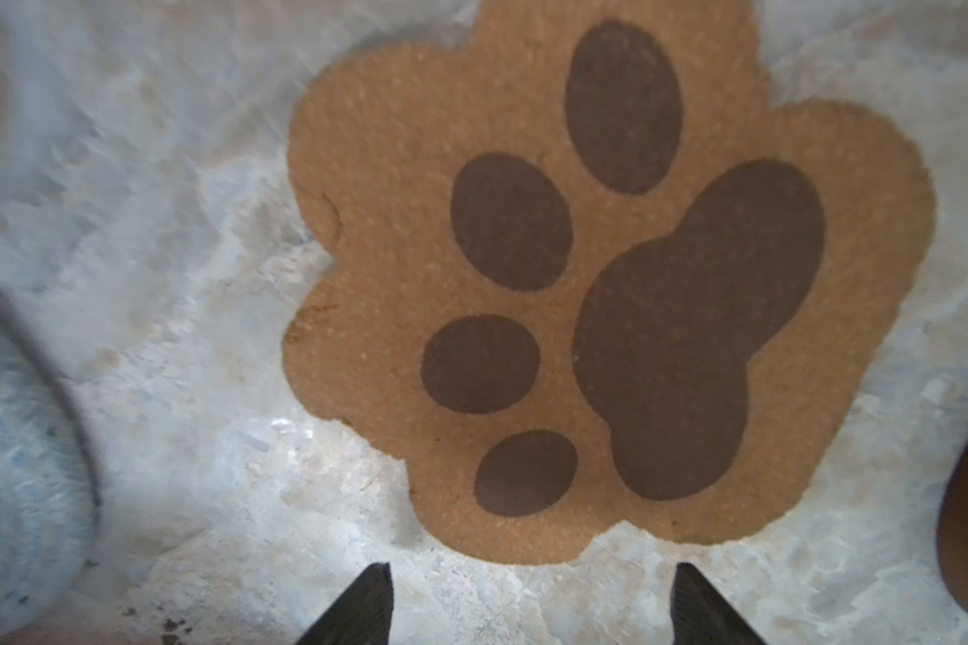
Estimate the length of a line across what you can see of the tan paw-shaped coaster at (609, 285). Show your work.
Real size ~ 12.0 cm
Edge pixels: (336, 268), (915, 268)
Size in pixels = 915 - 336 = 579 px
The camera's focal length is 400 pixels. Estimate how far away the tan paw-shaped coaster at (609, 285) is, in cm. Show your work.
Distance from the camera = focal length * real size / size in pixels = 400 * 12.0 / 579 = 8.3 cm
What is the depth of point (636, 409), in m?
0.091
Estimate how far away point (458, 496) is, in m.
0.097
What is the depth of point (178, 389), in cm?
8.8
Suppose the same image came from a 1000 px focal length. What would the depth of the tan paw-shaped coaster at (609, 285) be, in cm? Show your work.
Distance from the camera = focal length * real size / size in pixels = 1000 * 12.0 / 579 = 20.7 cm
